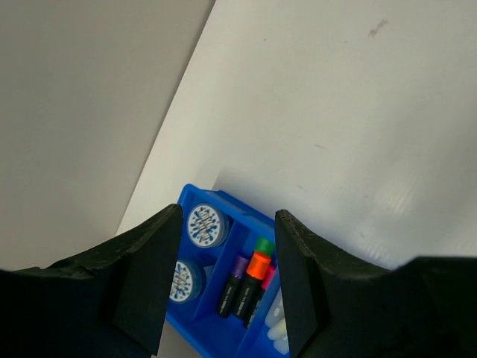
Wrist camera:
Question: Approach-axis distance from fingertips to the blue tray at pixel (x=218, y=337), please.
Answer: 12 mm.

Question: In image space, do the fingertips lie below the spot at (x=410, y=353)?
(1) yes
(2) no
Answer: 2

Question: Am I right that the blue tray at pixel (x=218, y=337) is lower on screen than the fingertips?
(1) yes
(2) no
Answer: 1

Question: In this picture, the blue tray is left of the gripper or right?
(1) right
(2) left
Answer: 2

